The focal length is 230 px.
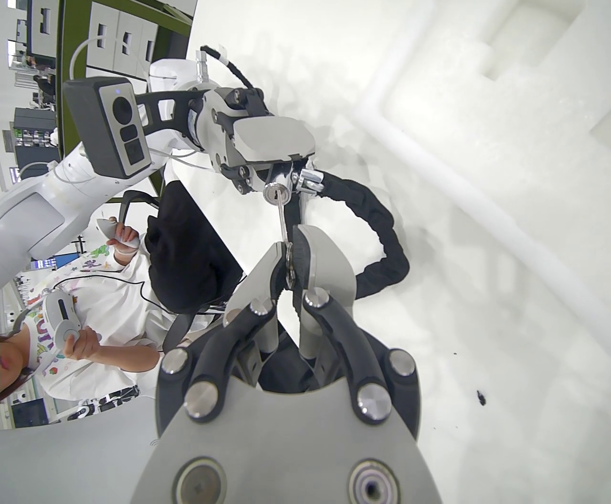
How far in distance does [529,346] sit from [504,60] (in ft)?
0.690

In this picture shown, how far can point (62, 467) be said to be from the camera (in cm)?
22.8

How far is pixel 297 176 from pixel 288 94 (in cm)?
18.6

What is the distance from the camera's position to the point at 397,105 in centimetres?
16.6

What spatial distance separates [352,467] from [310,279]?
6.0 cm

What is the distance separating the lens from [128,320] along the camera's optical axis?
66.3 cm

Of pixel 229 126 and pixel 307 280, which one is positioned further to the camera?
pixel 229 126

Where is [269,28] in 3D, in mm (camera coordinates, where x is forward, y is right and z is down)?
(279, -33, -284)

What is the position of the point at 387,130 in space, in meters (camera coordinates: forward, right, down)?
(0.173, 0.072, -0.090)

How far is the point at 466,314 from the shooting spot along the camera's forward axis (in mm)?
197

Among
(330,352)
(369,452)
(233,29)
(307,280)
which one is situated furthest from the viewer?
(233,29)

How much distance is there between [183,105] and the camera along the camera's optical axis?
20.1cm

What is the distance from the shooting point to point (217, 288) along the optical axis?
0.671 meters

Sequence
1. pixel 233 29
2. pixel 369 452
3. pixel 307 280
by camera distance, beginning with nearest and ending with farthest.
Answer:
pixel 369 452
pixel 307 280
pixel 233 29

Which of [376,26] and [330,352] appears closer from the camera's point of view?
[330,352]

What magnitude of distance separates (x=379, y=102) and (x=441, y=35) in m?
0.056

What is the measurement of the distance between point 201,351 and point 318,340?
4.1 cm

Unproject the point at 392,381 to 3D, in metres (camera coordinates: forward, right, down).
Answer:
(0.064, 0.028, 0.039)

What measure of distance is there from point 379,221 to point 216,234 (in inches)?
18.36

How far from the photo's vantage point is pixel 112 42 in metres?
1.294

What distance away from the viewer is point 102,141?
157mm

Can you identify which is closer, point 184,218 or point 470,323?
point 470,323

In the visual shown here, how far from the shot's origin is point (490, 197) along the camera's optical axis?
0.140 meters
